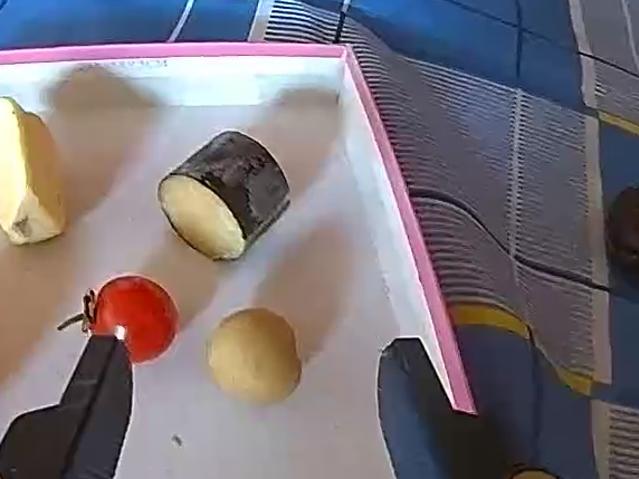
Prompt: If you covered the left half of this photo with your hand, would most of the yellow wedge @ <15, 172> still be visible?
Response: no

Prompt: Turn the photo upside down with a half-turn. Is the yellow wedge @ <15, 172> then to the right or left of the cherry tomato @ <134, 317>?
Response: right

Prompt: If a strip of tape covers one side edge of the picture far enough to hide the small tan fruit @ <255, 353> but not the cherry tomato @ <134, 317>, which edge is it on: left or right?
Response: right

